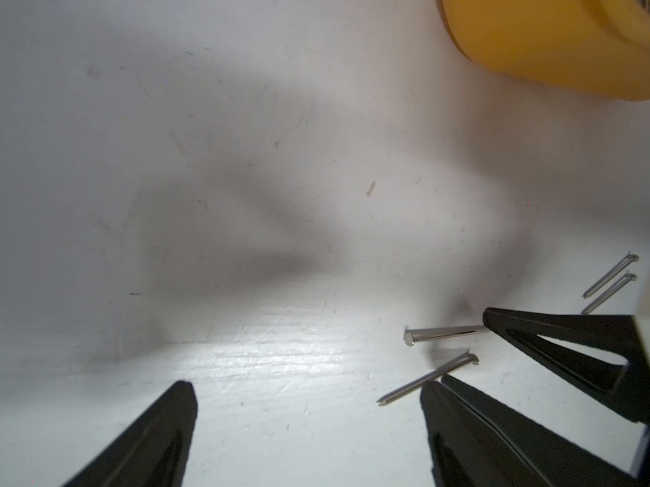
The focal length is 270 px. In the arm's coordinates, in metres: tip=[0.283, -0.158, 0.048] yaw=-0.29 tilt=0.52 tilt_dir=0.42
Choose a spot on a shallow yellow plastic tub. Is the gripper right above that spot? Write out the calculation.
Shallow yellow plastic tub: at (592, 46)
Where the gripper would land: (279, 341)
Gap right in the picture ~ 0.116 m
Gap up in the picture ~ 0.119 m
Picture right, in the arm's axes = (cos(yaw), sin(yaw)) = (cos(-0.29), sin(-0.29)) = (0.958, -0.286)
Picture up, in the arm's axes = (-sin(yaw), cos(yaw)) = (0.286, 0.958)
Move = gap right * picture right + gap up * picture up = 0.116 * (0.958, -0.286) + 0.119 * (0.286, 0.958) = (0.145, 0.081) m
Target = tip + move = (0.283, -0.158) + (0.145, 0.081) = (0.428, -0.077) m
Length of the move = sqrt(0.145**2 + 0.081**2) = 0.166 m
Lined up (within 0.02 m)? 0.166 >= 0.02, so no
